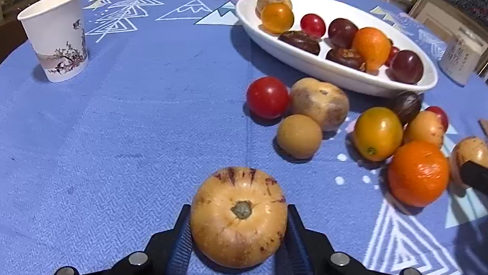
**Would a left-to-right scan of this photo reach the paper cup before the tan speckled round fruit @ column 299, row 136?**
yes

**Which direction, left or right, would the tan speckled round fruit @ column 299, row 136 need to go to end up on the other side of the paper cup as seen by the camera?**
left

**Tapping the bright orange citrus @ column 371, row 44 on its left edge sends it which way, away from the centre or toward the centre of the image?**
away from the centre

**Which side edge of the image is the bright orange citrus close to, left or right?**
right

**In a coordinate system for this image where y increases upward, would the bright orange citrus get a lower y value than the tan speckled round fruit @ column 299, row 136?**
no

